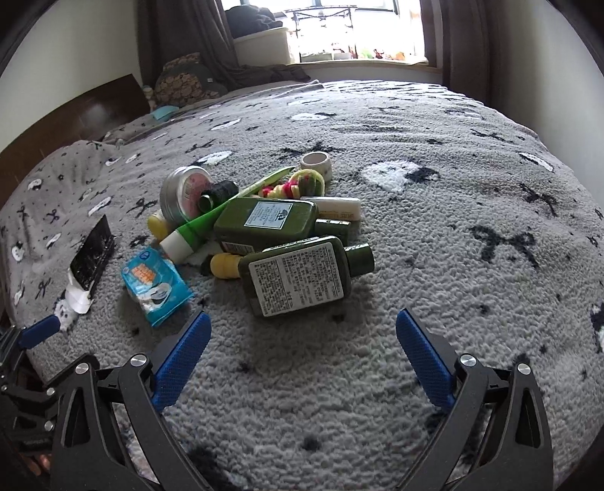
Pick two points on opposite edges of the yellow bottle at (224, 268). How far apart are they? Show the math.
Actual size ~ 2.0 cm
Edges: (224, 279), (226, 253)
Size in the image = sqrt((226 - 224)**2 + (279 - 253)**2) = 26 px
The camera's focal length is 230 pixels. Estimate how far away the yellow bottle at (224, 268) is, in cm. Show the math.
Depth = focal length * actual size / size in the image = 230 * 2.0 / 26 = 17.7 cm
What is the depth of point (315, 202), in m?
0.196
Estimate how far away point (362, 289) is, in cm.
14.9
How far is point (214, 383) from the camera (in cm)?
11.5
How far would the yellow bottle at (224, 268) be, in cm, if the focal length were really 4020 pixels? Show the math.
Depth = focal length * actual size / size in the image = 4020 * 2.0 / 26 = 309.2 cm
